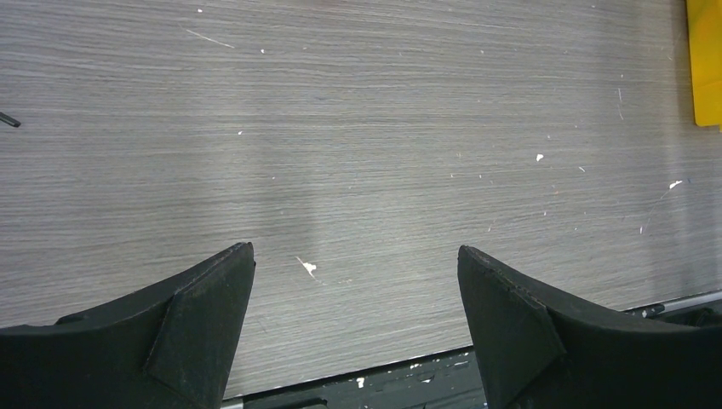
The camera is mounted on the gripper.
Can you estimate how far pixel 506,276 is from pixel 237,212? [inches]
9.6 in
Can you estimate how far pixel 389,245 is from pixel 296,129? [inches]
5.3 in
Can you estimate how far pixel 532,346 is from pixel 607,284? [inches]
17.4 in
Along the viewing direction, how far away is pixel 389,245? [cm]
34.7 cm
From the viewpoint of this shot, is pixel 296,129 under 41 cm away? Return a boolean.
true
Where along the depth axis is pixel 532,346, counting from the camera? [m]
0.085 m
